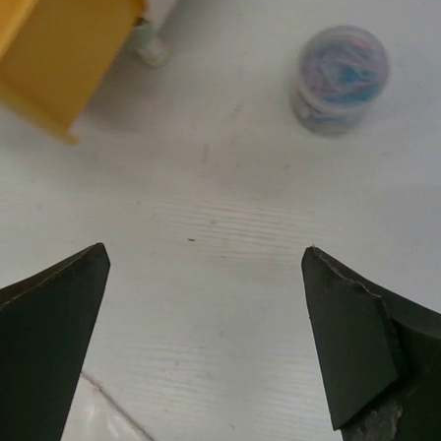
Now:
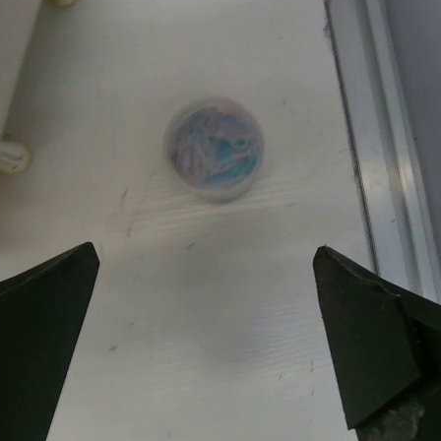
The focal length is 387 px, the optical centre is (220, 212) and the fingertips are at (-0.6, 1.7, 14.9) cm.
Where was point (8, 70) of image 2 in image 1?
out of view
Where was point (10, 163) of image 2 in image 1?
[152, 56]
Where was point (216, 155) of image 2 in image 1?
[340, 78]
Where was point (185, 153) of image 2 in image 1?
[313, 71]
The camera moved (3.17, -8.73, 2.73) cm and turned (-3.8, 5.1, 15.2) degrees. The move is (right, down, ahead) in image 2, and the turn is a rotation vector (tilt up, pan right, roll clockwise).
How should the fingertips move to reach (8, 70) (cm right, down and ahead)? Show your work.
Match in image 1: out of view, so can't triangulate
Depth ≈ 18.3 cm
Right of the camera ≈ -10.2 cm
Down from the camera ≈ -6.8 cm
Offset = (right, down, depth) - fingertips = (-10.2, -6.8, 18.3) - (-0.6, 1.7, 14.9) = (-9.6, -8.5, 3.4) cm
Would closing now pinch that exact spot? no
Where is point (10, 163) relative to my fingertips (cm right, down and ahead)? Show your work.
Match in image 1: (152, 56)
Lens distortion: small
Corrected for the turn = (152, 56) rotated by (3.8, -5.1, -15.2) degrees = (69, 51)
Shift in y = 51 - 163 = -112 px
Pixels from centre = 51 - 212 = -161 px
Depth = (focal length × move down - pixels from centre × move ahead) / shift = (387 × (-8.73) - (-161) × 2.73) / (-112) = (-3378.51 - (-439.53)) / (-112) = -2938.98 / (-112) = 26.2 cm
Right of the camera ≈ -14.4 cm
Down from the camera ≈ -3.3 cm
Offset = (right, down, depth) - fingertips = (-14.4, -3.3, 26.2) - (-0.6, 1.7, 14.9) = (-13.8, -5.0, 11.3) cm
Would closing now pinch that exact spot? no
